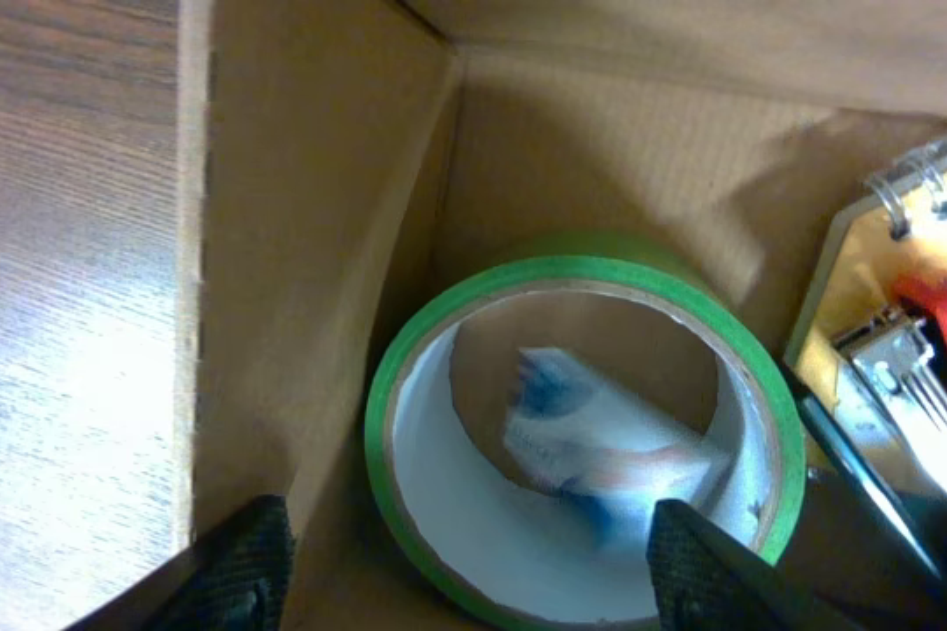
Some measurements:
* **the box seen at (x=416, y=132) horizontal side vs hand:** left
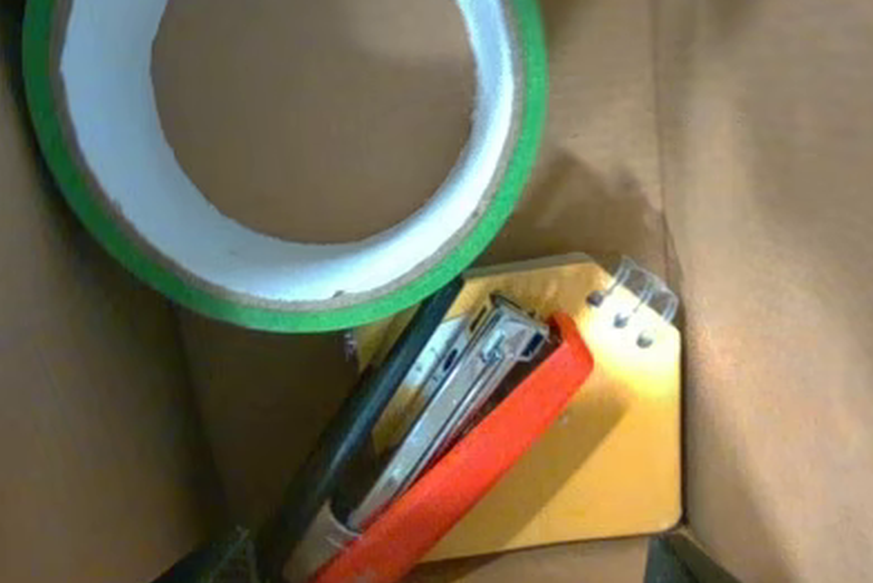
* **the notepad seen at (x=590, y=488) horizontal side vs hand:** right
